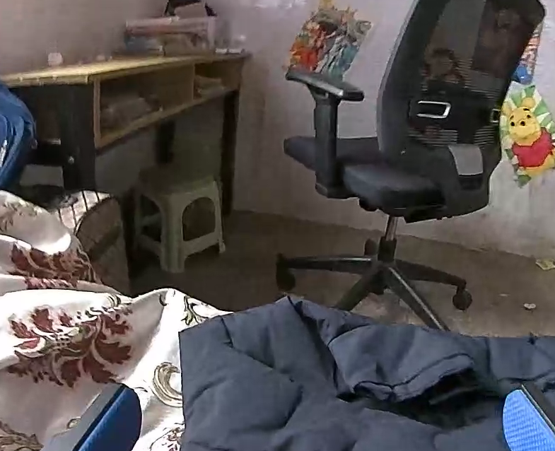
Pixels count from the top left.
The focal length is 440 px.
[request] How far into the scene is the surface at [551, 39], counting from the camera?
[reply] 1.42 m.
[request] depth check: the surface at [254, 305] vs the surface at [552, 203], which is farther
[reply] The surface at [552, 203].
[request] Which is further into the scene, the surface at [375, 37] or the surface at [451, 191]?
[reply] The surface at [375, 37].
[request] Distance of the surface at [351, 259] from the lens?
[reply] 1.29 m.
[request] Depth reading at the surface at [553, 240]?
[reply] 1.72 m.
